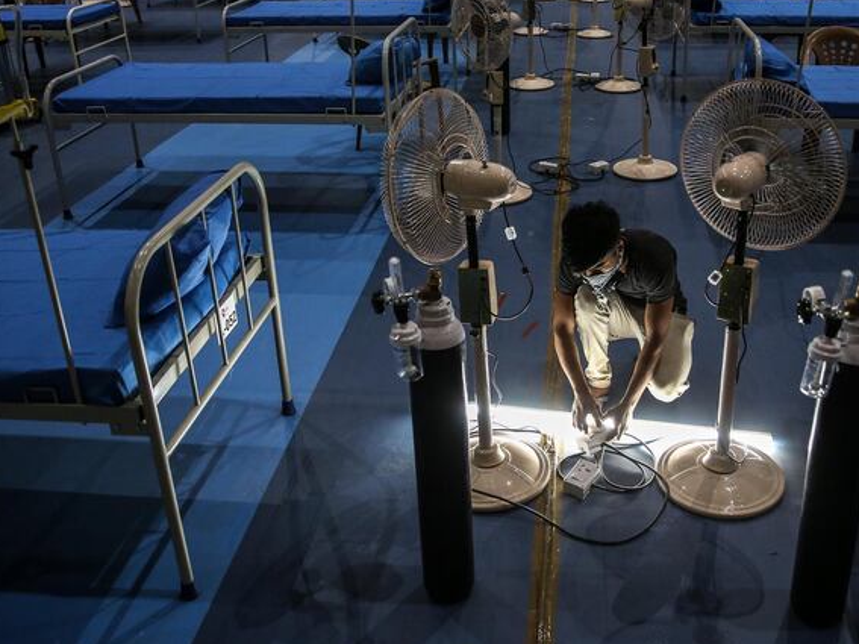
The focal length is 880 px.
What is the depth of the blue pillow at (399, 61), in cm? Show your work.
Edge pixels: (352, 67), (420, 57)
Physical size ≈ 40.1 cm
Size in the image = √((420 − 352)² + (67 − 57)²) = 69 px
Distance from the camera = focal length × physical size ÷ size in the image = 880 × 40.1 ÷ 69 = 511.4 cm
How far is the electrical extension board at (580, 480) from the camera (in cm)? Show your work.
Edge pixels: (594, 459), (569, 494)
Physical size ≈ 14.3 cm
Size in the image = √((594 − 569)² + (494 − 459)²) = 43 px
Distance from the camera = focal length × physical size ÷ size in the image = 880 × 14.3 ÷ 43 = 292.7 cm
